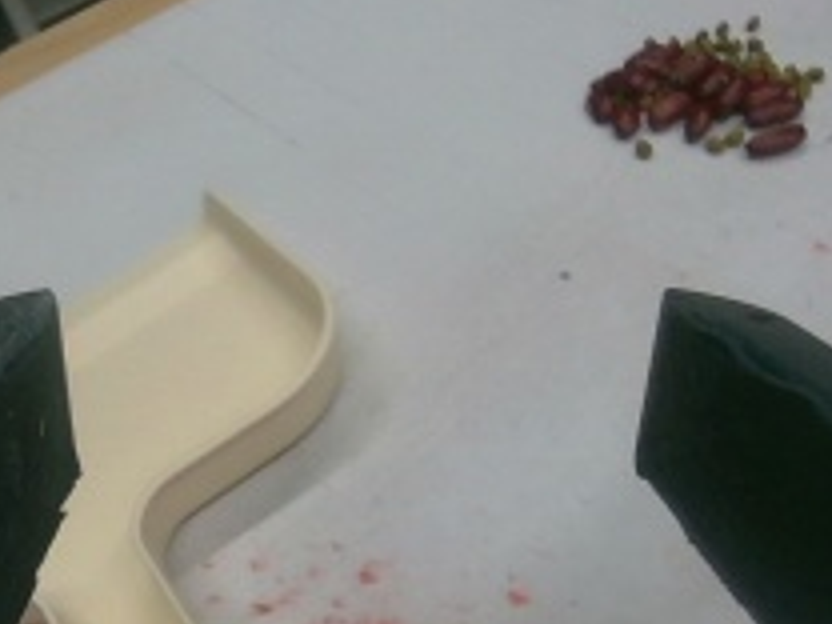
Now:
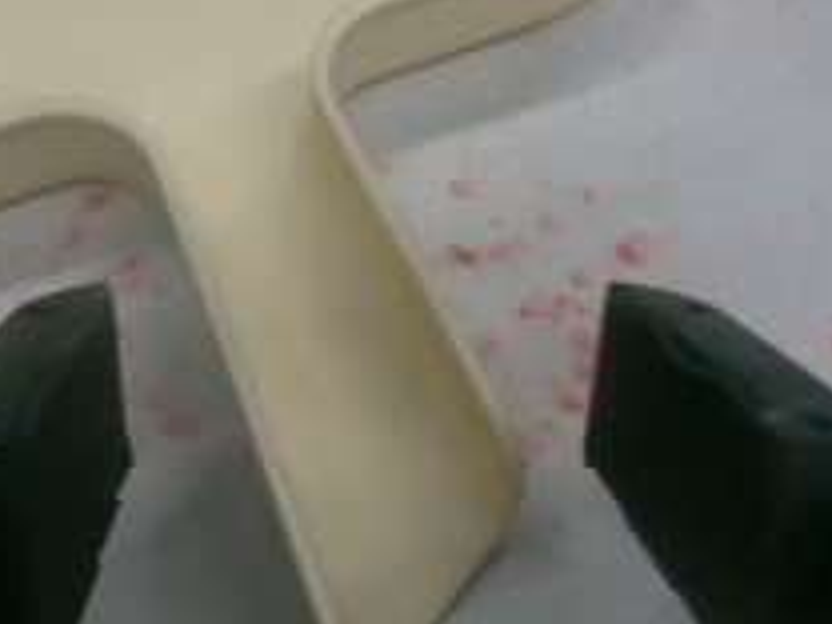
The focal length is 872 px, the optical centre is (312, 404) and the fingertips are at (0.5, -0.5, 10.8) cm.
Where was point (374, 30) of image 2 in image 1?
[172, 491]
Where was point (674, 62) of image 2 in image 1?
[379, 443]
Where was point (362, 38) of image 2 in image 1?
[165, 499]
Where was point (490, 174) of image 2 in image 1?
[273, 550]
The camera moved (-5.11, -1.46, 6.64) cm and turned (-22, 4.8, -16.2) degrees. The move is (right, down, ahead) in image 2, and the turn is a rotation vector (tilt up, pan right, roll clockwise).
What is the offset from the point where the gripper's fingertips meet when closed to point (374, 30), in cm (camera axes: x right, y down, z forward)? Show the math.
Match in image 1: (172, 491)
Lens distortion: small
With the camera's turn undone = (172, 491) rotated by (22, -4.8, 16.2) degrees = (117, 94)
Disparity in x = 117 - 374 = -257 px
Pixels from centre = 117 - 312 = -195 px
Depth = (focal length × move right - pixels from centre × move ahead) / disparity = (872 × (-5.11) - (-195) × 6.64) / (-257) = (-4455.92 - (-1294.8)) / (-257) = -3161.12 / (-257) = 12.3 cm
Right of the camera = (x - centre x) × depth / focal length = (374 - 312) × 12.3 / 872 = 0.9 cm
Down from the camera = (y - centre y) × depth / focal length = (30 - 404) × 12.3 / 872 = -5.3 cm
From the fingertips = (right, down, depth) - fingertips = (0.9, -5.3, 12.3) - (0.5, -0.5, 10.8) = (0.4, -4.8, 1.5) cm
Between the fingers? no
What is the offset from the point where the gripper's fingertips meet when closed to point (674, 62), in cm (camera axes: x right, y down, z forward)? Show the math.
Match in image 1: (379, 443)
Lens distortion: small
With the camera's turn undone = (379, 443) rotated by (22, -4.8, 16.2) degrees = (343, 109)
Disparity in x = 343 - 674 = -331 px
Pixels from centre = 343 - 312 = 31 px
Depth = (focal length × move right - pixels from centre × move ahead) / disparity = (872 × (-5.11) - 31 × 6.64) / (-331) = (-4455.92 - 205.84) / (-331) = -4661.76 / (-331) = 14.1 cm
Right of the camera = (x - centre x) × depth / focal length = (674 - 312) × 14.1 / 872 = 5.9 cm
Down from the camera = (y - centre y) × depth / focal length = (62 - 404) × 14.1 / 872 = -5.5 cm
From the fingertips = (right, down, depth) - fingertips = (5.9, -5.5, 14.1) - (0.5, -0.5, 10.8) = (5.4, -5.0, 3.3) cm
Between the fingers? no
